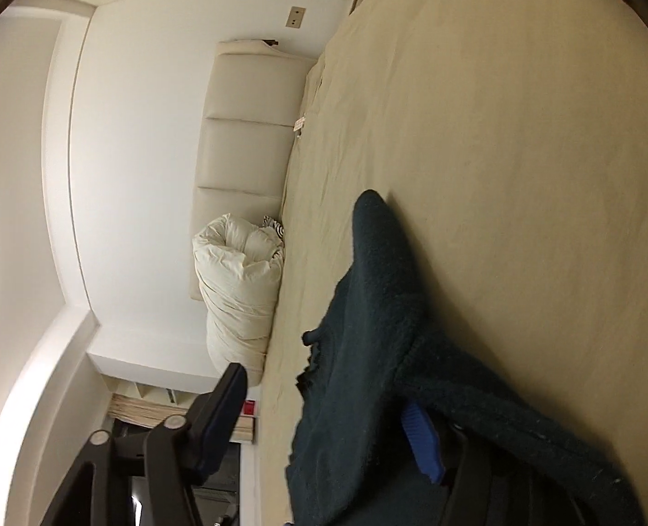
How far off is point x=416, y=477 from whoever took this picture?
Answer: Approximately 0.09 meters
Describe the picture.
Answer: A sideways view shows a black gripper at a dark teal garment on a beige-covered bed, with a bundled white pillow or duvet and a cream padded headboard behind.
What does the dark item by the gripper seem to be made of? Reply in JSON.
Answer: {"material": "soft fabric, possibly knit or fleece"}
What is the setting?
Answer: It looks like a bedroom with white walls.
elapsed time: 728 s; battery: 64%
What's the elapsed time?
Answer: 728 s
